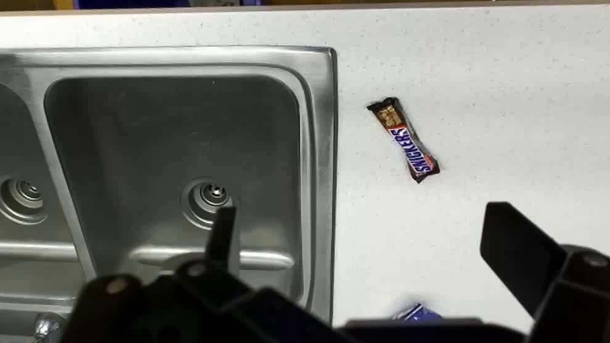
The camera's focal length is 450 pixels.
The brown packet at (406, 140) lies at a distance from the surface at (49, 47) of about 47.5 cm.
The distance separating the surface at (570, 86) and the surface at (483, 136) is roughly 10.8 cm.
Depth-wise, the surface at (456, 270) exceeds the surface at (319, 7) by 16.9 cm.
The camera is separated from the brown packet at (406, 140) by 60.8 cm.
The distance between the lens and the surface at (49, 47) is 56.2 cm.
The distance between the lens and the surface at (248, 109) is 63.9 cm.
